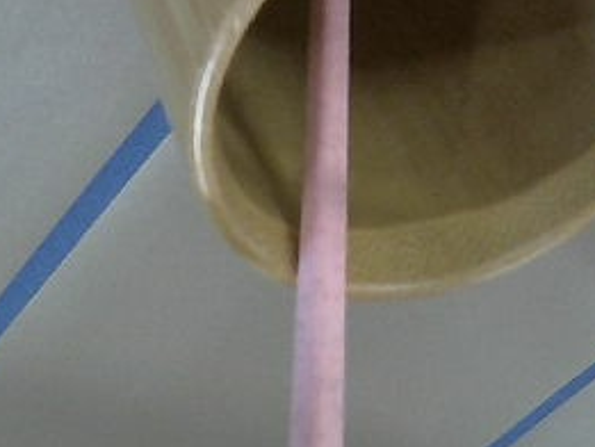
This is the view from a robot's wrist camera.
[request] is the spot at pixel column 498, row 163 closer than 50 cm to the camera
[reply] Yes
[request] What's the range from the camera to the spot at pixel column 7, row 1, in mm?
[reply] The camera is 263 mm from the spot at pixel column 7, row 1.
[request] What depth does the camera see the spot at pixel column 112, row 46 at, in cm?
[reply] It's about 28.1 cm away.
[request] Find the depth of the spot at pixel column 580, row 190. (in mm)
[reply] Roughly 177 mm.
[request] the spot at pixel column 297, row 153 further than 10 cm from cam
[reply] Yes
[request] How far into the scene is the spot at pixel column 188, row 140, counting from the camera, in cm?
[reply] About 14.5 cm from the camera.
